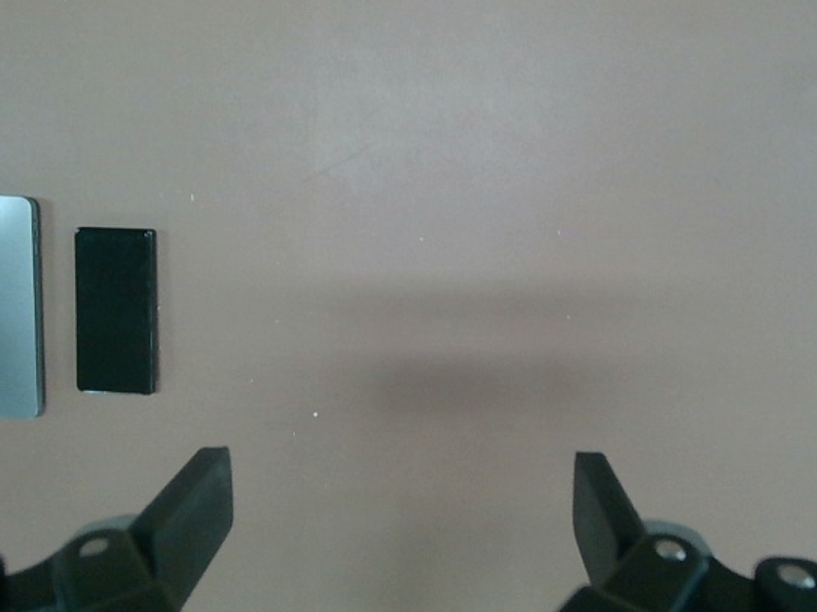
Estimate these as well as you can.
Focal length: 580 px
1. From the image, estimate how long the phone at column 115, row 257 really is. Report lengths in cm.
15.5 cm
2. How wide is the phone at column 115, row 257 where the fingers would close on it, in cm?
7.5 cm
